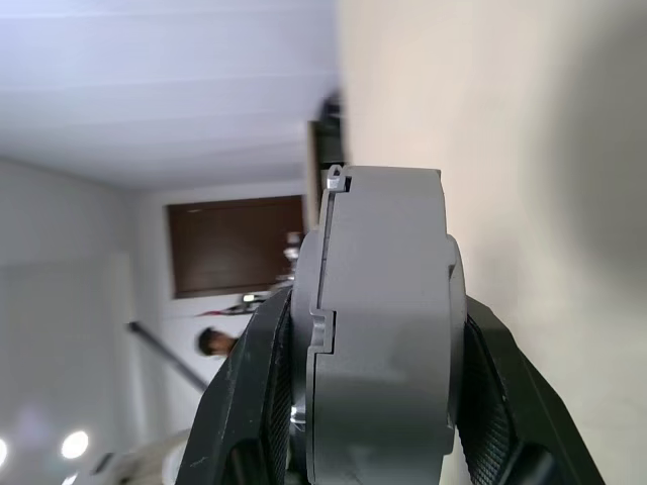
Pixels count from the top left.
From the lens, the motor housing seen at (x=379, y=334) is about 7.2cm away.
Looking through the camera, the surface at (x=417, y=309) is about 7.3cm away.
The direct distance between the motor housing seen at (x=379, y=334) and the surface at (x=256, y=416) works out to 2.5cm.
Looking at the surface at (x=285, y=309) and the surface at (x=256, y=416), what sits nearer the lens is the surface at (x=256, y=416).
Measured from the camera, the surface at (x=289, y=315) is 8.1cm away.
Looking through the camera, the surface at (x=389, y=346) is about 7.1cm away.
